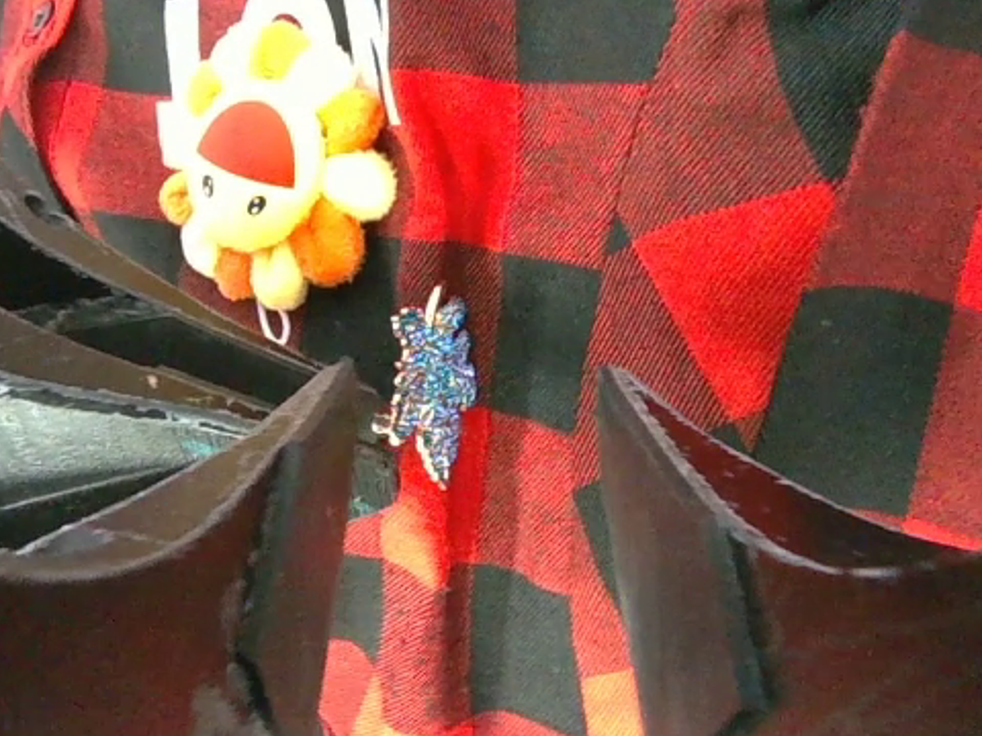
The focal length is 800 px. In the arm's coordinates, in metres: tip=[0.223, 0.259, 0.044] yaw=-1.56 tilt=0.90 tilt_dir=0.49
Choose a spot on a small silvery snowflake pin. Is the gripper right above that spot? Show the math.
Small silvery snowflake pin: at (434, 373)
Going straight down, the gripper lands at: (540, 359)
Offset right in the image ≈ -0.021 m
Offset up in the image ≈ -0.003 m
Image right, in the arm's axes = (cos(yaw), sin(yaw)) = (cos(-1.56), sin(-1.56)) = (0.011, -1.000)
Image up, in the arm's axes = (-sin(yaw), cos(yaw)) = (1.000, 0.011)
Move = offset right · image right + offset up · image up = -0.021 · (0.011, -1.000) + (-0.003) · (1.000, 0.011) = (-0.003, 0.021) m
Target = tip + move = (0.223, 0.259) + (-0.003, 0.021) = (0.220, 0.280) m
Distance to move = √((-0.003)² + 0.021²) = 0.021 m
Lined up (within 0.02 m)? 0.021 ≥ 0.02, so no
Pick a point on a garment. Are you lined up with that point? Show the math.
Garment: at (762, 68)
Going straight down, the gripper lands at: (540, 359)
Offset right in the image ≈ 0.046 m
Offset up in the image ≈ 0.058 m
Image right, in the arm's axes = (cos(yaw), sin(yaw)) = (cos(-1.56), sin(-1.56)) = (0.011, -1.000)
Image up, in the arm's axes = (-sin(yaw), cos(yaw)) = (1.000, 0.011)
Move = offset right · image right + offset up · image up = 0.046 · (0.011, -1.000) + 0.058 · (1.000, 0.011) = (0.059, -0.045) m
Target = tip + move = (0.223, 0.259) + (0.059, -0.045) = (0.282, 0.214) m
Distance to move = √(0.059² + (-0.045)²) = 0.074 m
Lined up (within 0.02 m)? 0.074 ≥ 0.02, so no
